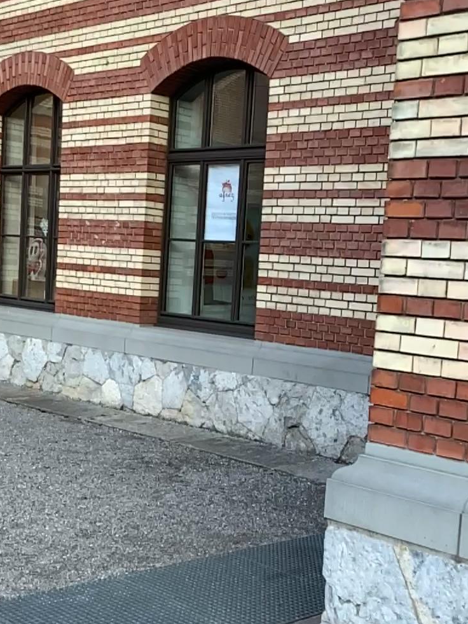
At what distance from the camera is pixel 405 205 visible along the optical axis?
3728 millimetres

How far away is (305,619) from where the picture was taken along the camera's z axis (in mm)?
4721

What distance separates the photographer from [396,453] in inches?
145

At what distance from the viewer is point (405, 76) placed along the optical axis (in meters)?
3.76

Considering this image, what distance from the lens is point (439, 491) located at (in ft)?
11.4

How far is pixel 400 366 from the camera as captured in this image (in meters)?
3.68
